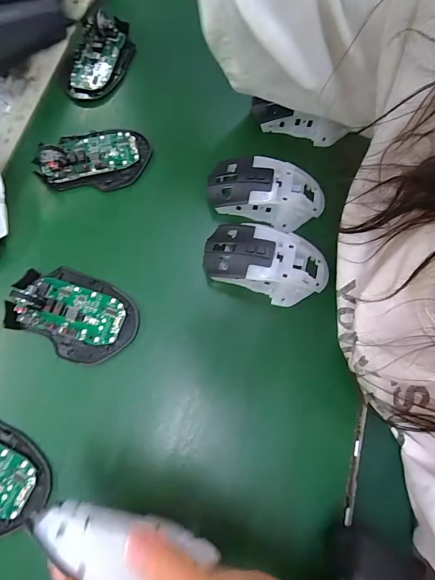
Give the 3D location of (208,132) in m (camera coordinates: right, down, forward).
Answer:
(-0.013, -0.238, 0.501)

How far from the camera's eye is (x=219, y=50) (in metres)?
0.28

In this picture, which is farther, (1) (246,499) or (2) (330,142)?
(2) (330,142)

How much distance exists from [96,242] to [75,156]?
0.368ft

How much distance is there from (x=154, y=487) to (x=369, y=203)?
282 mm

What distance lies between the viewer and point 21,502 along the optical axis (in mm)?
255

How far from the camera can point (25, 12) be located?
237mm

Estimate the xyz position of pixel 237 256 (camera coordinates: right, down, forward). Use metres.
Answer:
(0.018, -0.030, 0.291)

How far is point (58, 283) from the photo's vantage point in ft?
1.00

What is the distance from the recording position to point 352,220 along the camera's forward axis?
246mm

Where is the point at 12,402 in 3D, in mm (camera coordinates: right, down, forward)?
(-178, 98, 288)

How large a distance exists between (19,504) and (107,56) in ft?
1.50

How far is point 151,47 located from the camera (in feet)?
1.35

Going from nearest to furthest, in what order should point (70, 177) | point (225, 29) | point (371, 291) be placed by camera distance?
point (371, 291), point (225, 29), point (70, 177)

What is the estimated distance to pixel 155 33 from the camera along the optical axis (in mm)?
396

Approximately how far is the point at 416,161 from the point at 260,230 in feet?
0.43

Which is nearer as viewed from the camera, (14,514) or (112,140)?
(14,514)

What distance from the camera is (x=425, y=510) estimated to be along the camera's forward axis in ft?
0.76

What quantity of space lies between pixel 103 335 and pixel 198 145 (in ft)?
1.15

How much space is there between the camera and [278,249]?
290 millimetres

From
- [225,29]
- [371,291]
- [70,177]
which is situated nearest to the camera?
[371,291]

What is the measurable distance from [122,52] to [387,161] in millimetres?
352
